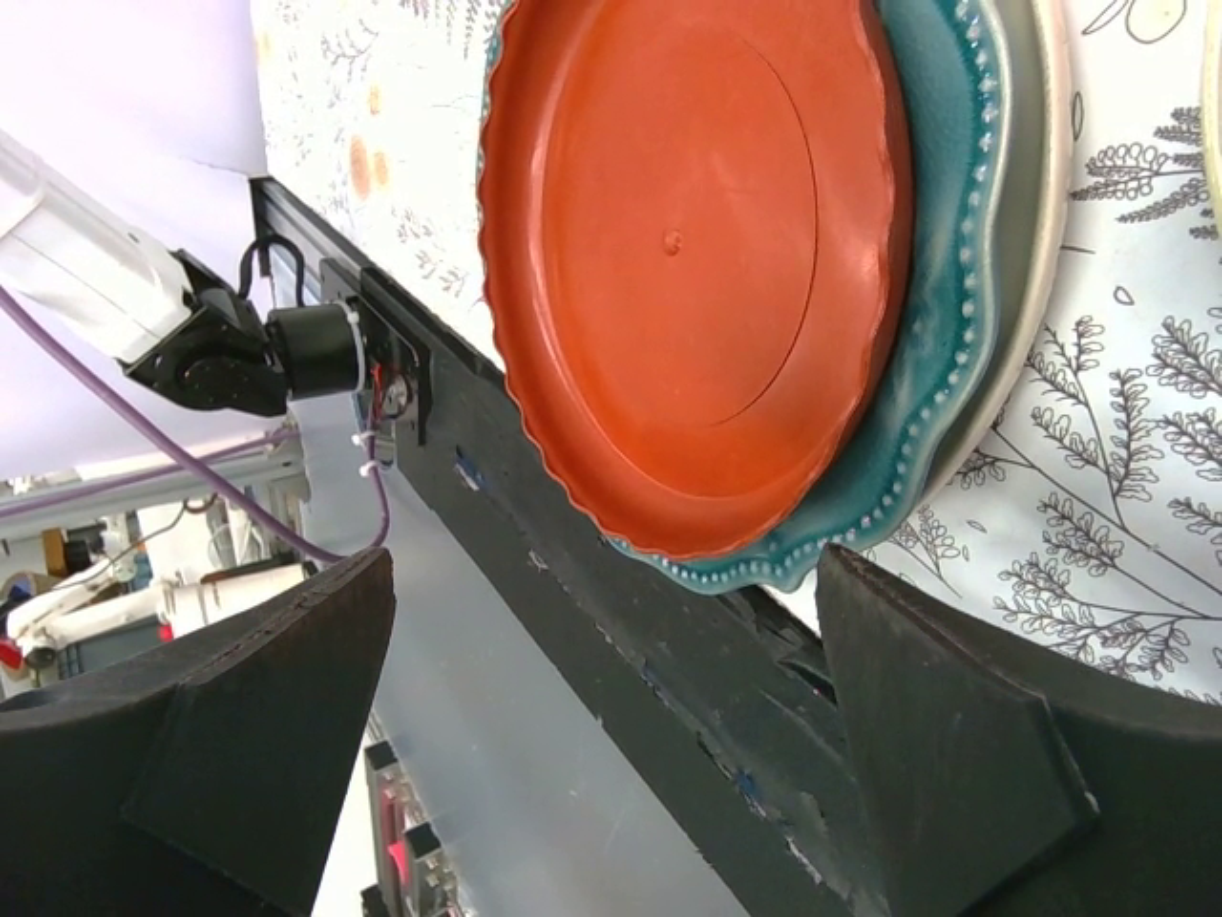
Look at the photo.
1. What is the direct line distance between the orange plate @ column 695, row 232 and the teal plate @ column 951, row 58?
The distance is about 8.2 centimeters.
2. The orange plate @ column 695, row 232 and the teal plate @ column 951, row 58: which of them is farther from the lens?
That's the orange plate.
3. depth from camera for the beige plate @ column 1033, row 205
The beige plate @ column 1033, row 205 sits about 13.6 centimeters away.
